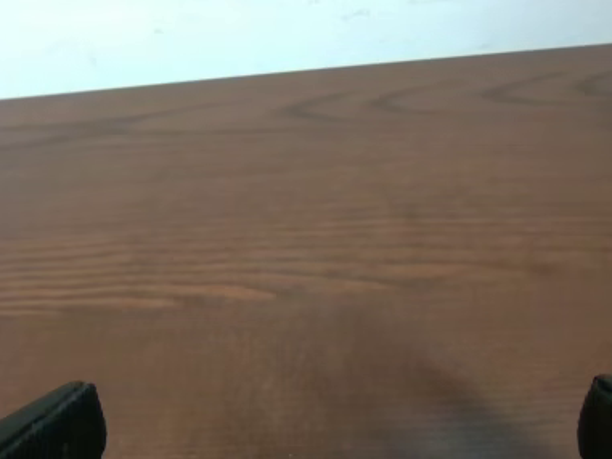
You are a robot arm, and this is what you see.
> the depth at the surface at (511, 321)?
29.0 cm
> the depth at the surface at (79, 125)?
55.4 cm
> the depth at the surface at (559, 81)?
51.4 cm
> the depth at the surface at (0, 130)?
56.4 cm
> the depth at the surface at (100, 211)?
42.5 cm
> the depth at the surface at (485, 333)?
28.7 cm
